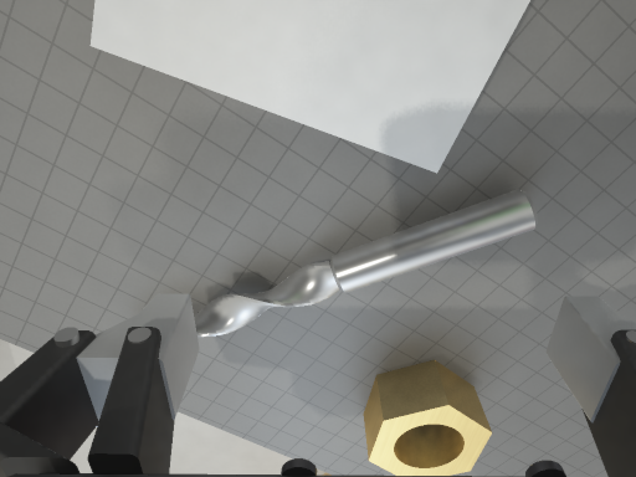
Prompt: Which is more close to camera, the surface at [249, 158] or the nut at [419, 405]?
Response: The surface at [249, 158].

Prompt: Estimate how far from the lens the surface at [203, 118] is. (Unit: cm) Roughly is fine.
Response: 12 centimetres.

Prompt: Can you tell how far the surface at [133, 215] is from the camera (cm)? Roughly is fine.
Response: 13 centimetres.

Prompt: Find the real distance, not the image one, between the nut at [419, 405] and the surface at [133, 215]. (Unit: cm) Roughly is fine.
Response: 11 centimetres.

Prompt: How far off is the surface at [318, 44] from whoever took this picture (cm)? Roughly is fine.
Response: 10 centimetres.

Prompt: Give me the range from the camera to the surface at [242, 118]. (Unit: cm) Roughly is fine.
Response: 12 centimetres.

